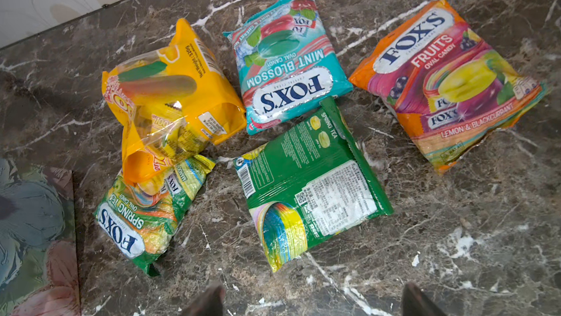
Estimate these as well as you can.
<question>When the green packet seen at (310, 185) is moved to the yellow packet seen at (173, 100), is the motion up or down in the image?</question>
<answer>Up</answer>
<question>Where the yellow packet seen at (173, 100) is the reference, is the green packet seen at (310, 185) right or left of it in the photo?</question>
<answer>Right</answer>
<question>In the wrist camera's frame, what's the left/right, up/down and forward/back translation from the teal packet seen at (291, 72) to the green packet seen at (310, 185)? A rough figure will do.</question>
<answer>Right 1 in, down 5 in, back 1 in</answer>
